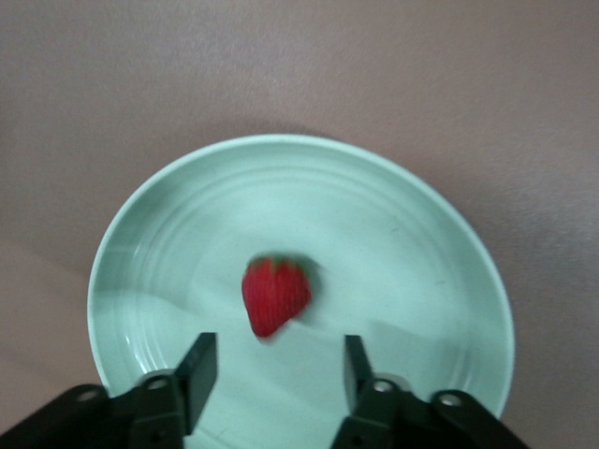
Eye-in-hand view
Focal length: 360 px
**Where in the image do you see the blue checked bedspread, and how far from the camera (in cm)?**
There isn't a blue checked bedspread in this view.

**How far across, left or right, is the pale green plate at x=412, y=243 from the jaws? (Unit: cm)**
right 6.1 cm

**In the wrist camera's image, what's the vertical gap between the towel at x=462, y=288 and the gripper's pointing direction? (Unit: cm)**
No towel in view, so I can't say.

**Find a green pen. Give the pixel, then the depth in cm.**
I can't see the green pen here.

